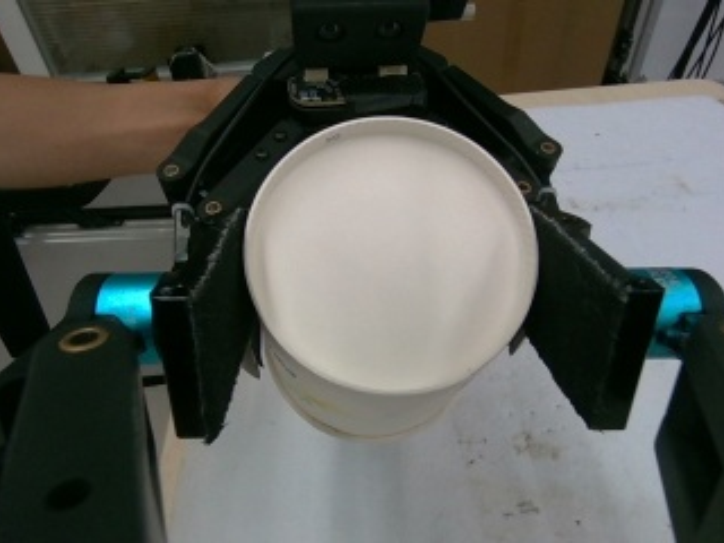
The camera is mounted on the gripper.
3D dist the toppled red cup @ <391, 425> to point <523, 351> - Not in the image.
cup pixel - <388, 261>
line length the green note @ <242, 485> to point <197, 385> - Not in this picture.
